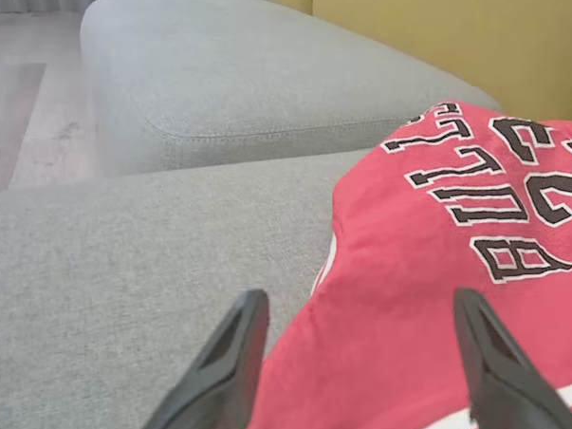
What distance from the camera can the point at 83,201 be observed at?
317 mm

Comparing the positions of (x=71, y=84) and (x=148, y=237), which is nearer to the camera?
(x=148, y=237)

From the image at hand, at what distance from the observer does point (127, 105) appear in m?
0.650

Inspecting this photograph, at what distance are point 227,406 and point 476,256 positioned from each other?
16.0cm

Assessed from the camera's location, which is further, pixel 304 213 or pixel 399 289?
pixel 304 213

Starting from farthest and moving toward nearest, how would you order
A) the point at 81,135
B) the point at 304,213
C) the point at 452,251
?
the point at 81,135 > the point at 304,213 > the point at 452,251

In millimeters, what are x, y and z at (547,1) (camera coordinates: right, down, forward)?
(386, -318, 665)

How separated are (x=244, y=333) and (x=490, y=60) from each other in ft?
2.738

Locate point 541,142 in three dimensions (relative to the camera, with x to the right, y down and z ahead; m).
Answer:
(0.163, -0.047, 0.282)

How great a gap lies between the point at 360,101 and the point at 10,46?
2249 millimetres

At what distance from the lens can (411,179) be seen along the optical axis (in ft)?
0.784

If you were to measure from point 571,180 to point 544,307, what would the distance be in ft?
0.344

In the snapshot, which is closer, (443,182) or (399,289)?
(399,289)

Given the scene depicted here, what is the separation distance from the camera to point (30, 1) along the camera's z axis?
3.141 m

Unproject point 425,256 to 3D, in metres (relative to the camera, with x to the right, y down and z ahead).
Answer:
(0.060, 0.018, 0.194)

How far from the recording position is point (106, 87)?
2.592ft

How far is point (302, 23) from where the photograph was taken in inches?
39.97

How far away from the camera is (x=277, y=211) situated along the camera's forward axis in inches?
11.50

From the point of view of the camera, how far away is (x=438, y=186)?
0.766 ft

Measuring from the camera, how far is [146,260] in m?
0.246

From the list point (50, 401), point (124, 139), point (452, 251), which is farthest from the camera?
point (124, 139)

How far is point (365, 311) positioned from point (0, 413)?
13.2cm

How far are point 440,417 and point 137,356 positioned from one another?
4.66 inches
